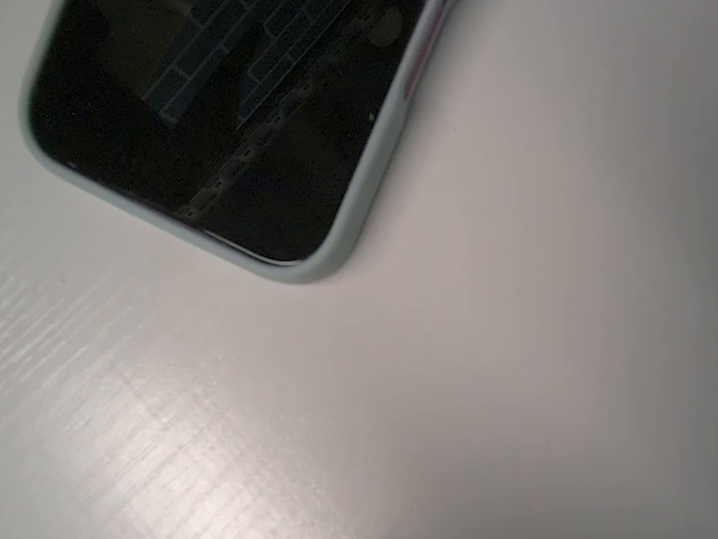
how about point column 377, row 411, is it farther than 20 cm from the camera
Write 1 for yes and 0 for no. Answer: 0
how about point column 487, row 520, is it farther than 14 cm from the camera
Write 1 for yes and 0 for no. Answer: 0
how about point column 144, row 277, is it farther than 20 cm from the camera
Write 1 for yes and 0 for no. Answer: 0
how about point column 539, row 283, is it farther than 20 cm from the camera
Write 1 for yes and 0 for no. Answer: 0
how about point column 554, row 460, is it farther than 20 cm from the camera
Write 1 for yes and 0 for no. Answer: 0
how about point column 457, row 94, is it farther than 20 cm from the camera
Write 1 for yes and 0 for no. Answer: 0
